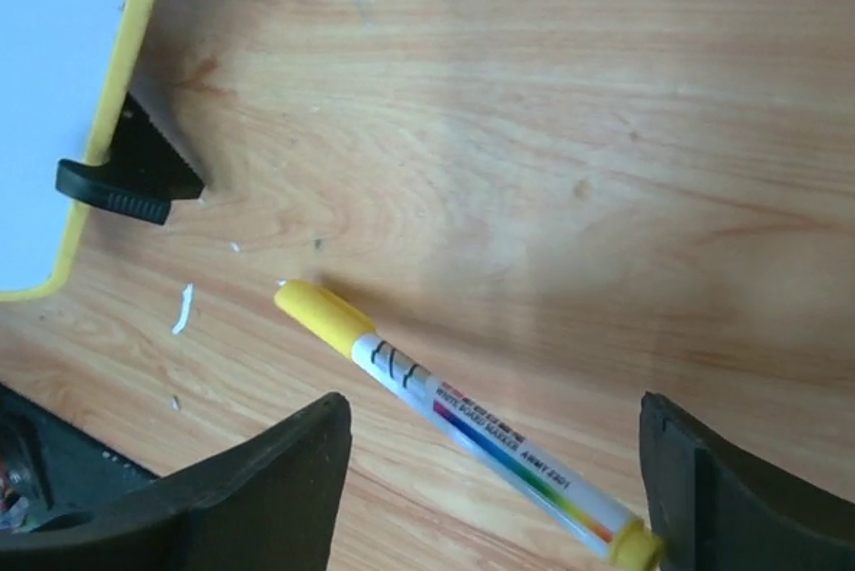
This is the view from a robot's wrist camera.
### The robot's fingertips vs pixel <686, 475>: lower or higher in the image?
higher

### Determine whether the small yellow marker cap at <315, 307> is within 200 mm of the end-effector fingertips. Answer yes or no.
yes

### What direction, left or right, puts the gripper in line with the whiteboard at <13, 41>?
left

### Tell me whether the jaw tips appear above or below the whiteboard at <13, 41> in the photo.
below

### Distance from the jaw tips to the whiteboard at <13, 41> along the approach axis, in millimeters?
75 mm

